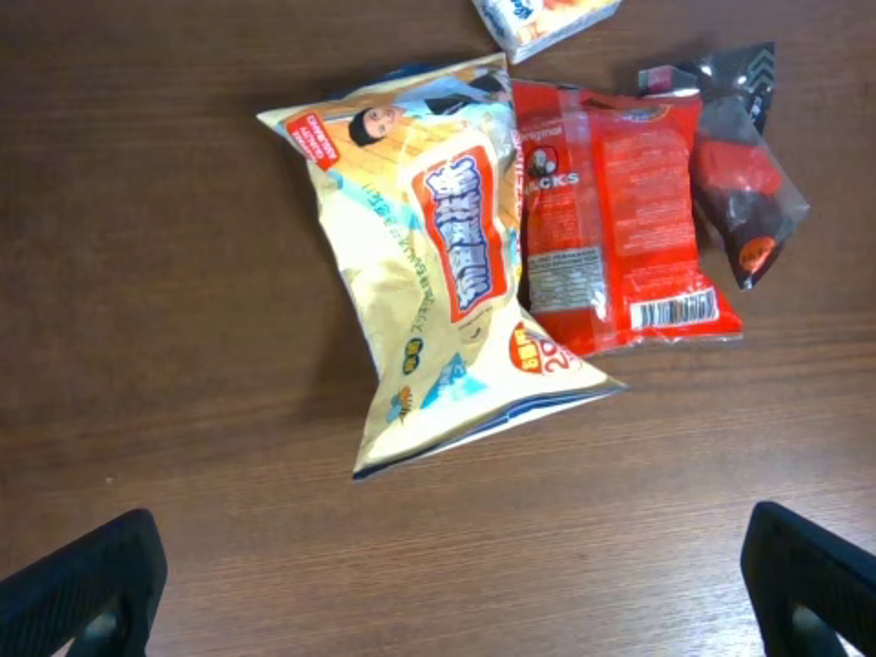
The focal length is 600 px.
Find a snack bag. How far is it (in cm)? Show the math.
Location: (406, 145)
Opposite edges: (395, 80), (489, 432)
Size in pixels = sqrt((489 - 395)^2 + (432 - 80)^2) = 364 px
Physical size: about 18.2 cm
Depth = focal length * physical size / size in pixels = 600 * 18.2 / 364 = 30.0 cm
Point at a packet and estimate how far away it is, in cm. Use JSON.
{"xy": [750, 199], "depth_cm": 32.9}
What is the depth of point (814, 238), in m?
0.362
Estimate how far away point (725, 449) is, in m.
0.344
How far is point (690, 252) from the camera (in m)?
0.293
